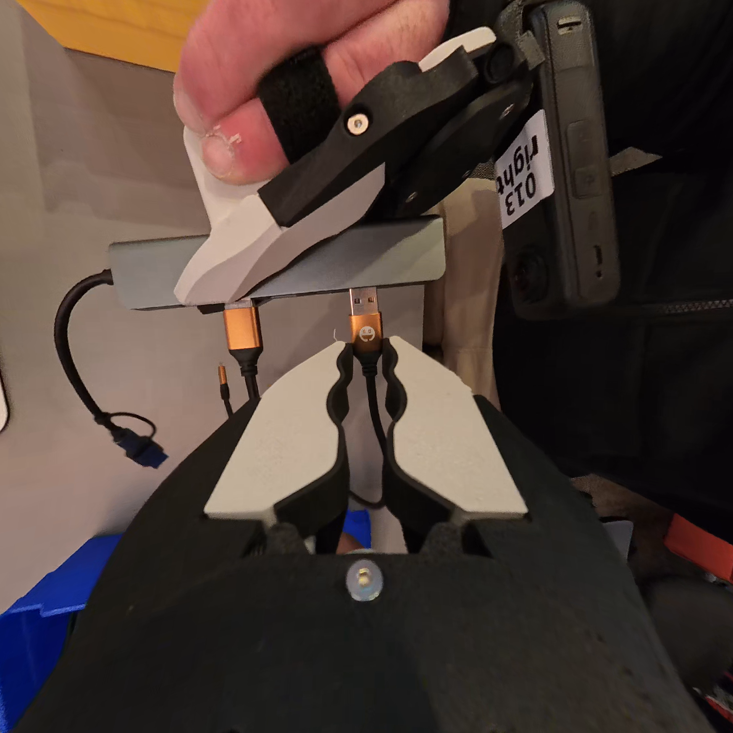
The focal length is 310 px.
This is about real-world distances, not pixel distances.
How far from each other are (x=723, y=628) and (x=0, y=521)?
1948 mm

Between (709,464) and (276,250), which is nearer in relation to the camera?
(276,250)

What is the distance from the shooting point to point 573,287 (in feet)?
0.384

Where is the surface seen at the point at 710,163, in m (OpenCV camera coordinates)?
(0.264, -0.156, 0.235)

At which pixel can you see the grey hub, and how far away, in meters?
[401, 246], 0.130 meters

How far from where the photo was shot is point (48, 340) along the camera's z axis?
279 mm

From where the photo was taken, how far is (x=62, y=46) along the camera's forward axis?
250mm

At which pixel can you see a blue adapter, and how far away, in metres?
(139,448), 0.203 metres

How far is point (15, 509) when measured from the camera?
0.293 metres

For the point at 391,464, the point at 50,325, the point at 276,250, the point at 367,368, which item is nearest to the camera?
the point at 391,464

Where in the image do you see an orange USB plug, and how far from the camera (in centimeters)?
(365, 331), 13.9 centimeters

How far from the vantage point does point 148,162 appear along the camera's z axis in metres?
0.277

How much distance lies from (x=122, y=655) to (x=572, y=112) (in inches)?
7.17

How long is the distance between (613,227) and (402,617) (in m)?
0.142

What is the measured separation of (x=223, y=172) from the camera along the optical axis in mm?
101

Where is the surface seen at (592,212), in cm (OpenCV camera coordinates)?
(8.3, -5.7, 11.3)

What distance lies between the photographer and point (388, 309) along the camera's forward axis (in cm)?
35.6

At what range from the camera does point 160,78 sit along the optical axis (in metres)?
0.270

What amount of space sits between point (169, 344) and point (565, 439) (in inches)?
16.82

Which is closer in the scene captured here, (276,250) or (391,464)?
(391,464)
